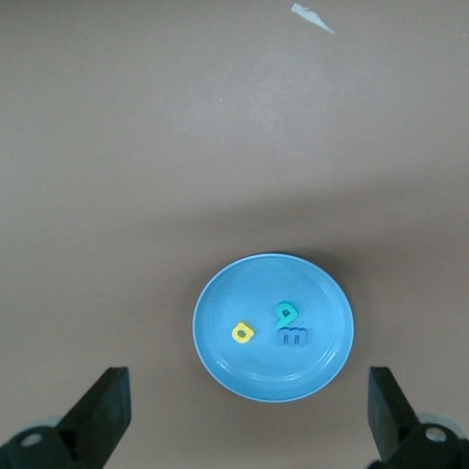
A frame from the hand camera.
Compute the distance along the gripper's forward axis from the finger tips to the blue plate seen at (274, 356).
roughly 34.3 centimetres
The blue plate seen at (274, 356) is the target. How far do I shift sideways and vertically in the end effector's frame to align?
right 0.8 centimetres and down 14.0 centimetres
